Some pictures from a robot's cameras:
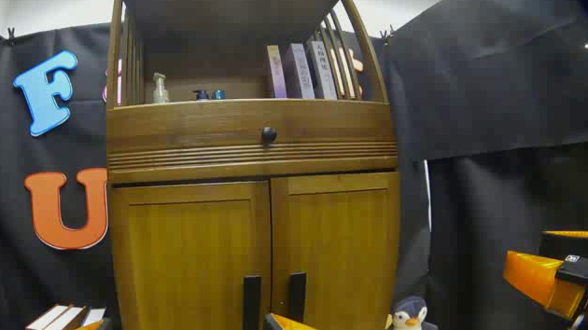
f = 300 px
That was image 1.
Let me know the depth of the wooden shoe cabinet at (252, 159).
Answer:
around 19.1 inches
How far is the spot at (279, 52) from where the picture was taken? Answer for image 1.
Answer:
around 29.8 inches
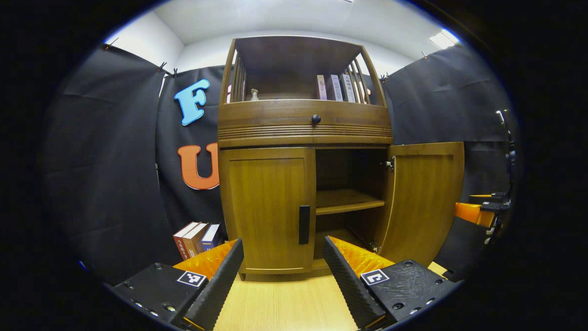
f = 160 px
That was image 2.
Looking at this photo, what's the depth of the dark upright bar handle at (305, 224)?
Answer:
around 16.4 inches
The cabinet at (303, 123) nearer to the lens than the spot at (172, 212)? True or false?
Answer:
true
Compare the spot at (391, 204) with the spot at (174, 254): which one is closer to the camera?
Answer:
the spot at (391, 204)
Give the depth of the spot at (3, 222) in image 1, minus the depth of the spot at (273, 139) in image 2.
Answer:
7.5 inches
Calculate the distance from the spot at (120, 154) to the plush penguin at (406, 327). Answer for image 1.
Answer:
around 27.2 inches
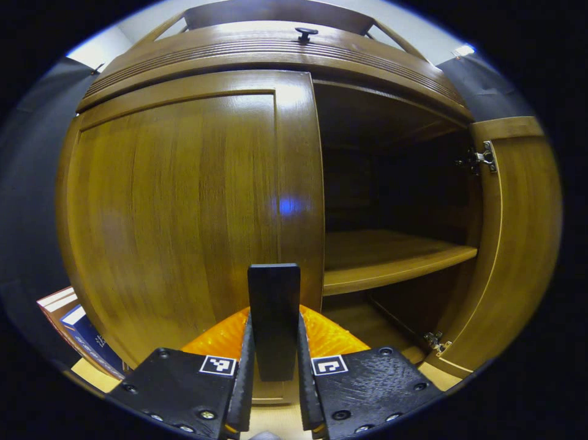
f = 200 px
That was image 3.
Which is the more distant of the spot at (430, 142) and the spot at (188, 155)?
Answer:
the spot at (430, 142)
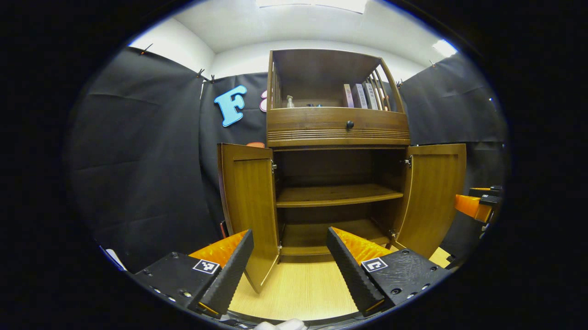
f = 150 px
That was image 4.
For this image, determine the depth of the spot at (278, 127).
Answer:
around 17.9 inches
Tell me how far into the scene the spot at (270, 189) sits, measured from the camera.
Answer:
around 17.6 inches
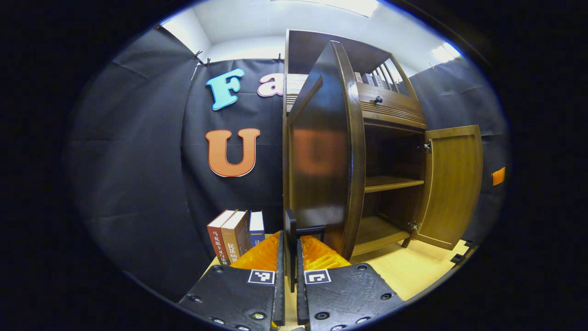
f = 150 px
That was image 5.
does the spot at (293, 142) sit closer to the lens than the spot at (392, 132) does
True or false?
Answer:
true
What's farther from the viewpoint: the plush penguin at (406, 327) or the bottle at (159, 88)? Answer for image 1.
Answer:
the bottle
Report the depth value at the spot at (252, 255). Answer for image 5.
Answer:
around 3.5 inches
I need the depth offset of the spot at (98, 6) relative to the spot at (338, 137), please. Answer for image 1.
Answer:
around 12.6 inches
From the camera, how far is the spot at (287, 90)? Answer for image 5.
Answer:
around 12.9 inches
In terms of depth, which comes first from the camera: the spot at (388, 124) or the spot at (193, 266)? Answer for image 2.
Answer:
the spot at (193, 266)
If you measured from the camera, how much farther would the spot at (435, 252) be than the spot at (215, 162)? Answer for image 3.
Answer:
around 3.7 inches
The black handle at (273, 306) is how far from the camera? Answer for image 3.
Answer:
around 4.4 inches
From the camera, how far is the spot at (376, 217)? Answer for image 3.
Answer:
around 20.0 inches
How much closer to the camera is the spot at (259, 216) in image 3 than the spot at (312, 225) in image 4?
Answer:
25.9 inches
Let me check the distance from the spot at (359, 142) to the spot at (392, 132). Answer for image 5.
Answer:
around 18.0 inches
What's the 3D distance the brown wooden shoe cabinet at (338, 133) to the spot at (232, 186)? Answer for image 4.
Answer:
around 14.2 inches
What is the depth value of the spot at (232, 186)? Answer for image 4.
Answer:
around 10.0 inches
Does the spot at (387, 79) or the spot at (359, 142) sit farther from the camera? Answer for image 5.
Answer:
the spot at (387, 79)
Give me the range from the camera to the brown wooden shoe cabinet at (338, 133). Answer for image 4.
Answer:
around 17.5 inches
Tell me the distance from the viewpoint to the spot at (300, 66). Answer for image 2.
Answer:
around 26.4 inches
